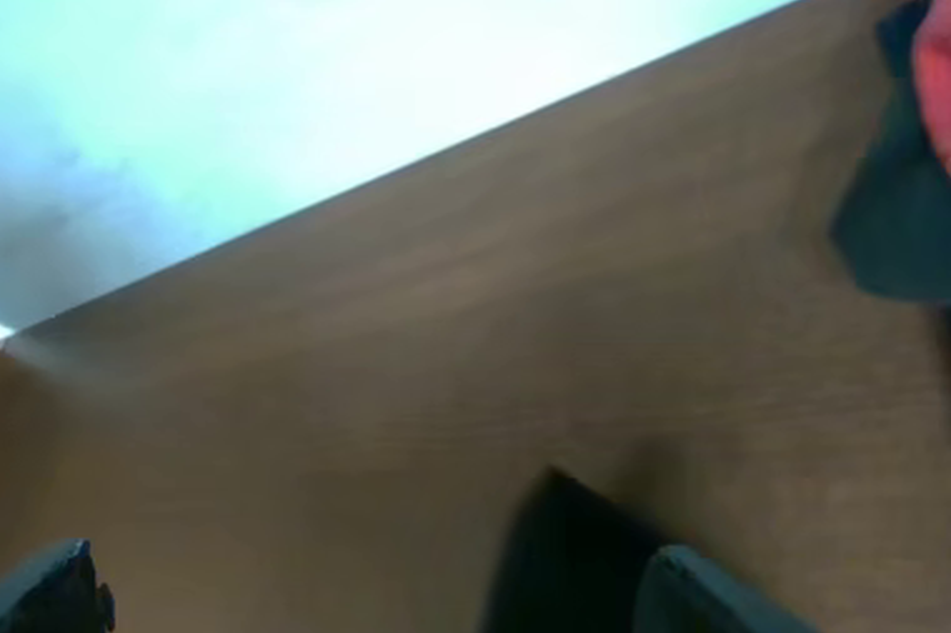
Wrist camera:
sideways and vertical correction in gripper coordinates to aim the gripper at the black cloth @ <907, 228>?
right 0.184m and down 0.026m
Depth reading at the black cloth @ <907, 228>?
0.276m
